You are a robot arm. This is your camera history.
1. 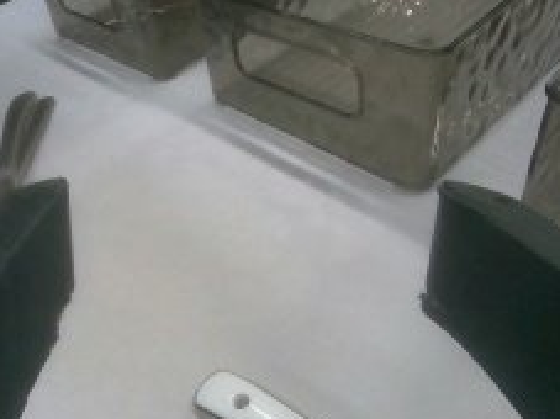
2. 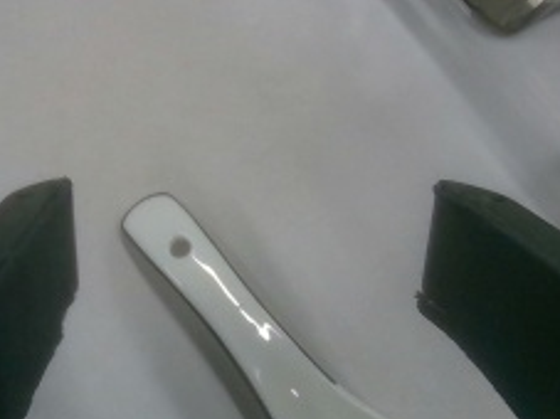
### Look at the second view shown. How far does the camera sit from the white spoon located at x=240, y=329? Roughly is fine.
140 millimetres.

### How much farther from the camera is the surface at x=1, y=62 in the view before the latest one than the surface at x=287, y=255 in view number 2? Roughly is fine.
250 millimetres.

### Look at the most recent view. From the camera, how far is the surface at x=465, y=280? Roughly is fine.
96 millimetres.

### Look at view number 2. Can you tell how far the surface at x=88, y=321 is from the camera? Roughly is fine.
141 millimetres.

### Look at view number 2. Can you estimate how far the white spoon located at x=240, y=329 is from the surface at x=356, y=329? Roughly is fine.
34 millimetres.

